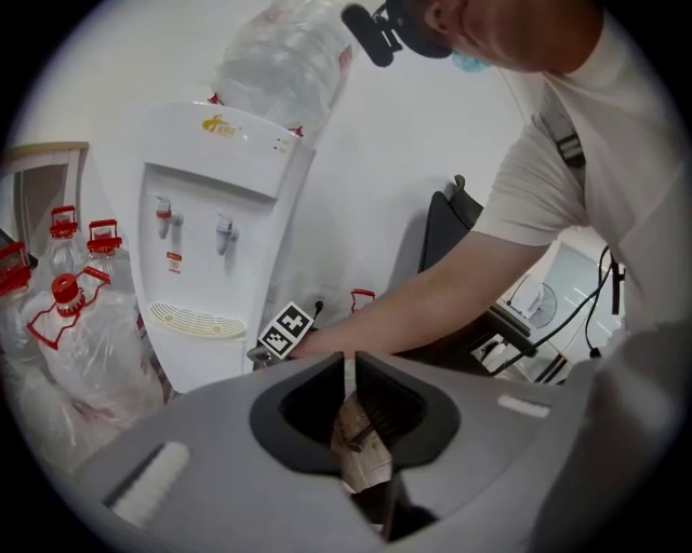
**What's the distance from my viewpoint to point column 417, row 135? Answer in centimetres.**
49 cm.

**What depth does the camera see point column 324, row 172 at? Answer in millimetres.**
474 mm.

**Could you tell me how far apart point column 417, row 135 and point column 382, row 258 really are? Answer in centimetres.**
53 cm.

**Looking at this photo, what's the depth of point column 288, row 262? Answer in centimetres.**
59 cm.

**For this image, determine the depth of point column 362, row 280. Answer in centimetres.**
73 cm.

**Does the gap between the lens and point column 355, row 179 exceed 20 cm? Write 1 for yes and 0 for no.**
1

